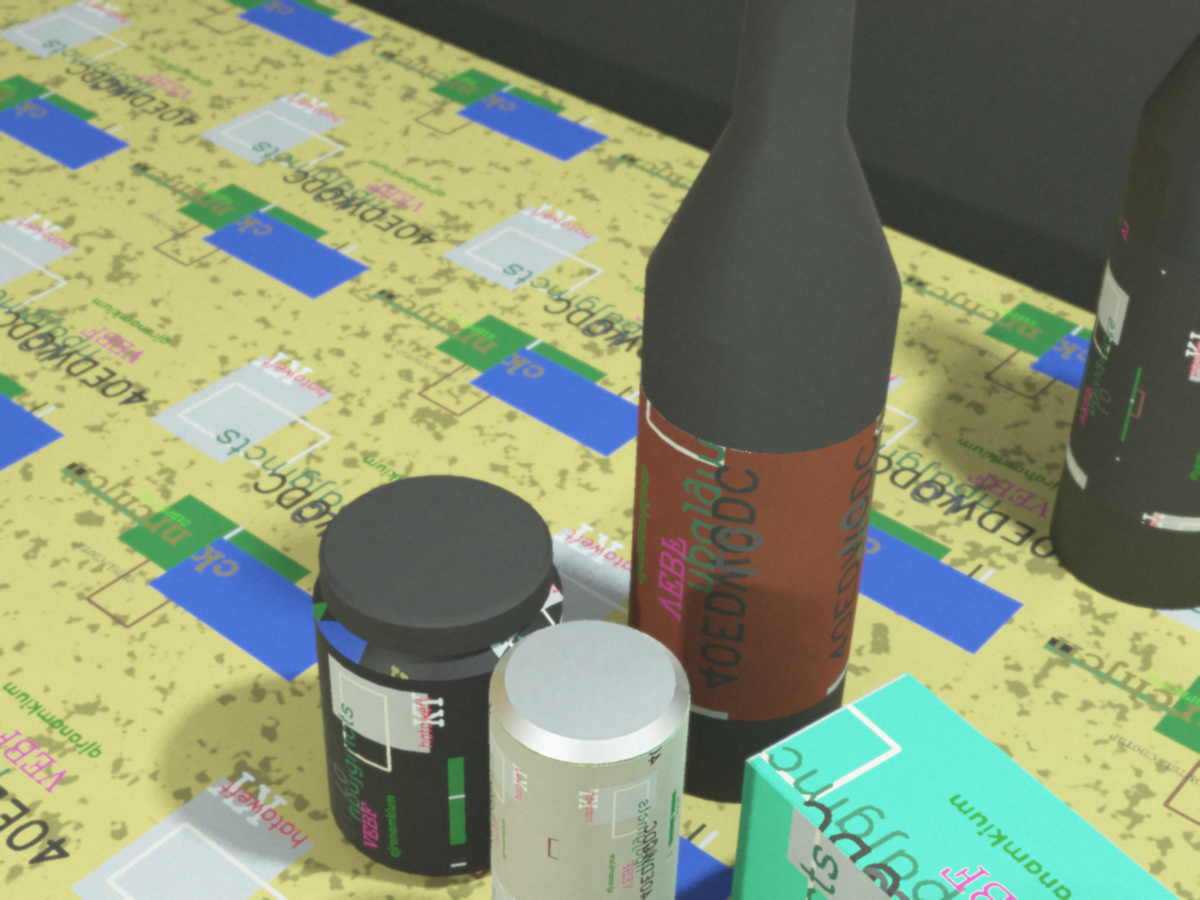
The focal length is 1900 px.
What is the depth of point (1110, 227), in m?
1.076
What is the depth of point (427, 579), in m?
0.561
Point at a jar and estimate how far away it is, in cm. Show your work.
Location: (423, 660)
Edges: (437, 475), (437, 876)
Apparent size = 876 - 475 = 401 px
Real size ≈ 12.8 cm
Depth = focal length × real size / apparent size = 1900 × 12.8 / 401 = 60.6 cm
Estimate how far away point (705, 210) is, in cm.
53.4
